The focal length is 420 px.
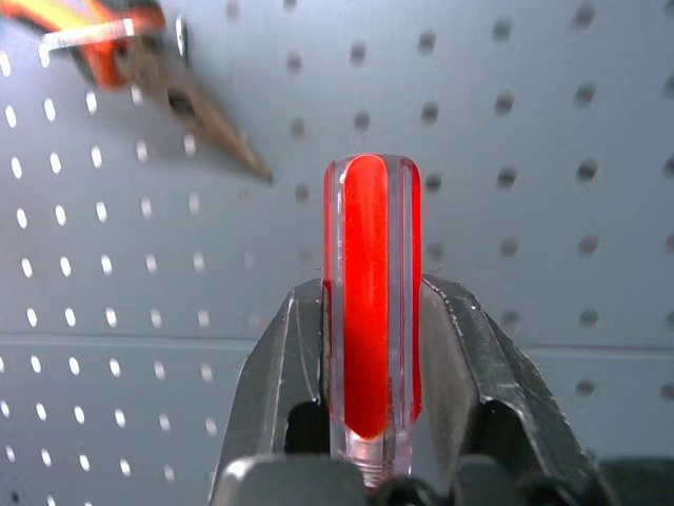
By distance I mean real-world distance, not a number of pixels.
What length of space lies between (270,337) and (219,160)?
99 millimetres

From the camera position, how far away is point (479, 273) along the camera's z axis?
150mm

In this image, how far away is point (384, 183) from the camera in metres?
0.093

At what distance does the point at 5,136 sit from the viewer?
0.172m

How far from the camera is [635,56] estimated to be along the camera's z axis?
0.133 m

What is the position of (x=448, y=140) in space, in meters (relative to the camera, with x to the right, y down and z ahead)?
(0.039, -0.041, 0.146)

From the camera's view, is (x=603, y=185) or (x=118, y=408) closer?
(x=603, y=185)

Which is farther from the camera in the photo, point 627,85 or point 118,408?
point 118,408

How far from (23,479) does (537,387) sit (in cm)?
23.8

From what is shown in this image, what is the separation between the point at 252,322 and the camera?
0.164 meters

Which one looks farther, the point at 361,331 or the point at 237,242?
the point at 237,242

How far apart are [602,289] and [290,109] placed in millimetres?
129

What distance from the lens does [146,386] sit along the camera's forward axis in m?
0.177

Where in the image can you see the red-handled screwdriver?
(371, 264)

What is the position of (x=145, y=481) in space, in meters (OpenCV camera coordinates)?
(-0.085, 0.099, 0.183)

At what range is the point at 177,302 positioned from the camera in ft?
0.553

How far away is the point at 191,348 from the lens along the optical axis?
171 mm

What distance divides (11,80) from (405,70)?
0.159 metres
